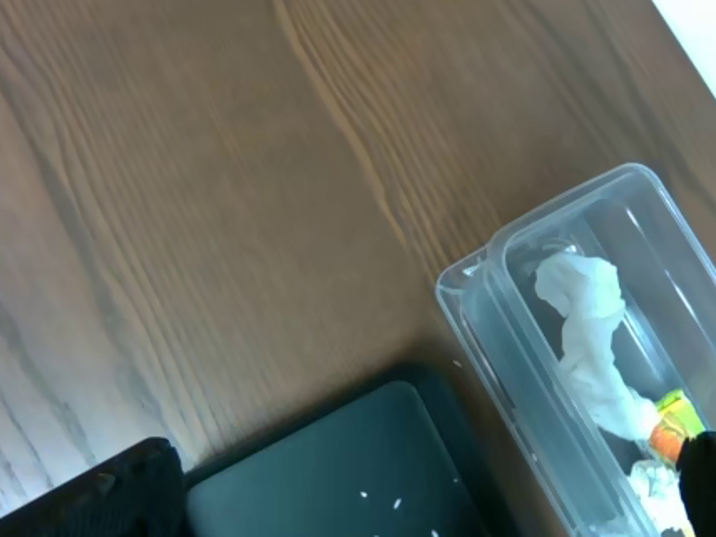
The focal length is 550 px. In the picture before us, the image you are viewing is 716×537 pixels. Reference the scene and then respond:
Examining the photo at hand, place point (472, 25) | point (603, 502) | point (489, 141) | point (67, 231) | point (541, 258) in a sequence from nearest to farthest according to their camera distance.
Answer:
point (603, 502) < point (67, 231) < point (541, 258) < point (489, 141) < point (472, 25)

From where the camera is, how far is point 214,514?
0.335m

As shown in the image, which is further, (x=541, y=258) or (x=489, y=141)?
(x=489, y=141)

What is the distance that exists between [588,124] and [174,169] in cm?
33.8

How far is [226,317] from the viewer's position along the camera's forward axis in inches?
14.58

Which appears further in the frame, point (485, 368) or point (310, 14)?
point (310, 14)

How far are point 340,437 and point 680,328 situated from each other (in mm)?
279

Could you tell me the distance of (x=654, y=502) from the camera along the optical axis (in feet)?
1.118

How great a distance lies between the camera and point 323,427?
1.166ft

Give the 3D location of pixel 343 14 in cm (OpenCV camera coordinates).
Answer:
(-1.0, -20.7, 44.8)

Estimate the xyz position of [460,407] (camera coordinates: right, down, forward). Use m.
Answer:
(0.073, 0.097, 0.374)

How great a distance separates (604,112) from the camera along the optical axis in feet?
1.519

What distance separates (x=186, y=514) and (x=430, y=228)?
0.247 m

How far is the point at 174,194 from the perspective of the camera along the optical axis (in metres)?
0.388

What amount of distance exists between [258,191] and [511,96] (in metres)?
0.227

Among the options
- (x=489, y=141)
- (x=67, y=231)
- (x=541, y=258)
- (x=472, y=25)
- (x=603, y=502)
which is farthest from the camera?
(x=472, y=25)

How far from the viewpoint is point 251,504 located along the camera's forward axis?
0.338 metres

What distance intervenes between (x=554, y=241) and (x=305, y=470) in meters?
0.240

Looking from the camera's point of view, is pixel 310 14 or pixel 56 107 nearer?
pixel 56 107

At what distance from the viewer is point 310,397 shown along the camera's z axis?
0.364m

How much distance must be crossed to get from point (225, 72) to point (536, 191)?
0.256 meters

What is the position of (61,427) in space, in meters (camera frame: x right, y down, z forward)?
(-0.173, 0.094, 0.341)

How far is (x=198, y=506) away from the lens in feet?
1.098
